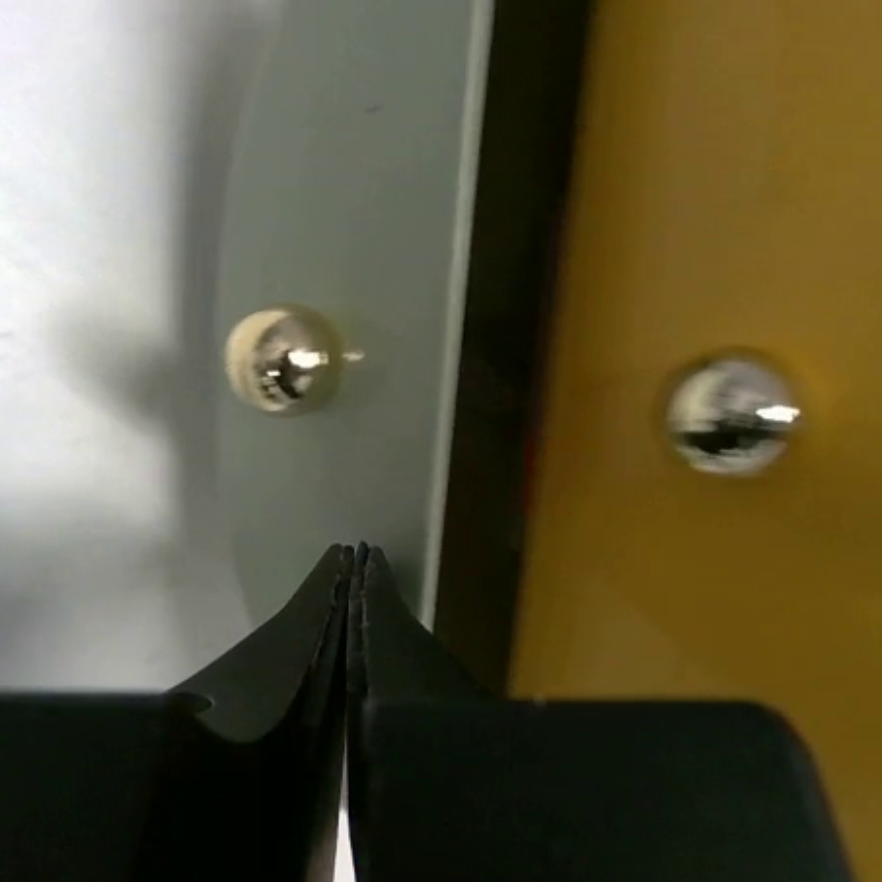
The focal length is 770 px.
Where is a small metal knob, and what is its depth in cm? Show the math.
Position in the image: (285, 363)
Edges: (243, 319), (326, 402)
Size in the image = sqrt((326 - 243)**2 + (402 - 319)**2) = 117 px
True size ~ 2.4 cm
Depth = focal length * true size / size in the image = 770 * 2.4 / 117 = 15.8 cm
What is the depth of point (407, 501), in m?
0.158
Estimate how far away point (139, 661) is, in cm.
21.5
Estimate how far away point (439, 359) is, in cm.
14.9
